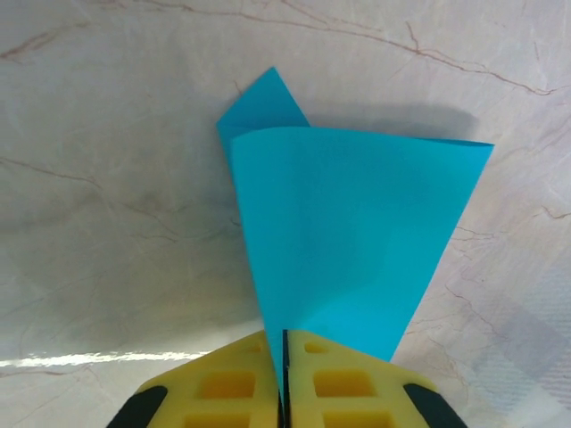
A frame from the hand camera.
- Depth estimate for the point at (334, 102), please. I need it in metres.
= 0.079
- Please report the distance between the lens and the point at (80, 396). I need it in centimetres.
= 8.9
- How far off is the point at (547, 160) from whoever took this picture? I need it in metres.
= 0.129
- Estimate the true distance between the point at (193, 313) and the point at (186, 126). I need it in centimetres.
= 4.9
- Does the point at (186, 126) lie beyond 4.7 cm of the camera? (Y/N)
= Y
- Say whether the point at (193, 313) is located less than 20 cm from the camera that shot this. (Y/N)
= Y
